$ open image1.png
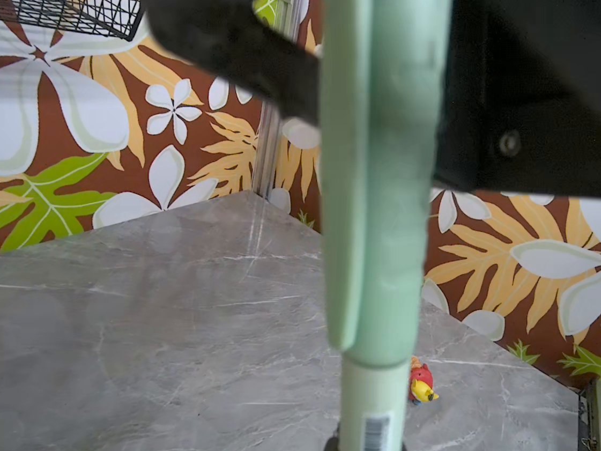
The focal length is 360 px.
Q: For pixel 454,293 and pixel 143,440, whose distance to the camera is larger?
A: Pixel 454,293
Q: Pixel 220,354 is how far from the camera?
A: Around 43.6 cm
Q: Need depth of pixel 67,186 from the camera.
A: Around 55.0 cm
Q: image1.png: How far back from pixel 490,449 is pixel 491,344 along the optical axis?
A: Around 15.8 cm
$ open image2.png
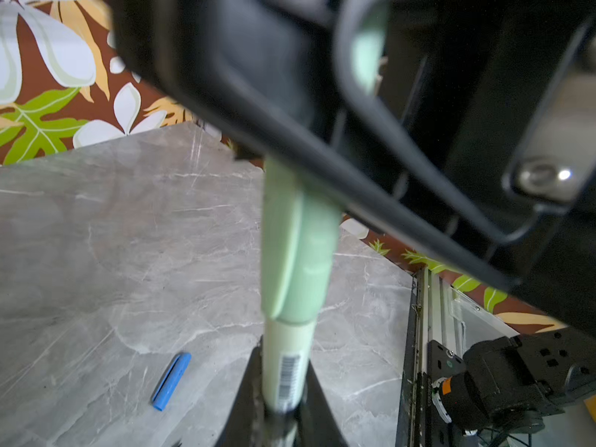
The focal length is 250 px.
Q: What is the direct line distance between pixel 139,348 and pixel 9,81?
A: Around 40.7 cm
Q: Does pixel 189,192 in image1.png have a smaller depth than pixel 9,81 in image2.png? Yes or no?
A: No
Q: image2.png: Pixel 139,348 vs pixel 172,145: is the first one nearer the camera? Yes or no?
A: Yes
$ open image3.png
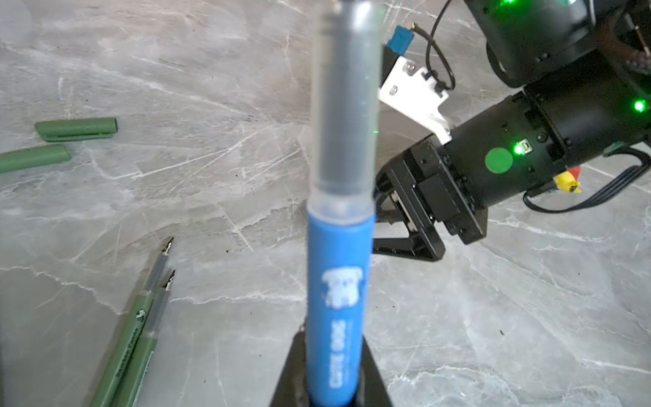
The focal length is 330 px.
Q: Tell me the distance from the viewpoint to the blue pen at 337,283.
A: Around 5.9 cm
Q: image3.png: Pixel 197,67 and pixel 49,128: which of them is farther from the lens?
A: Pixel 197,67
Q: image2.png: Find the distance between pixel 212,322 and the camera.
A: Around 35.0 cm
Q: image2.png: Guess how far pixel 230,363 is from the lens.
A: Around 32.5 cm
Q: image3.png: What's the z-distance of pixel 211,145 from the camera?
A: Around 31.4 cm
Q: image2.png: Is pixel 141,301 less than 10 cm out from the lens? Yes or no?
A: No
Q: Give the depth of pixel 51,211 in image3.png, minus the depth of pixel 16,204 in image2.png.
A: -7.9 cm
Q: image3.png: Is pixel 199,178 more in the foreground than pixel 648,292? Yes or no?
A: Yes
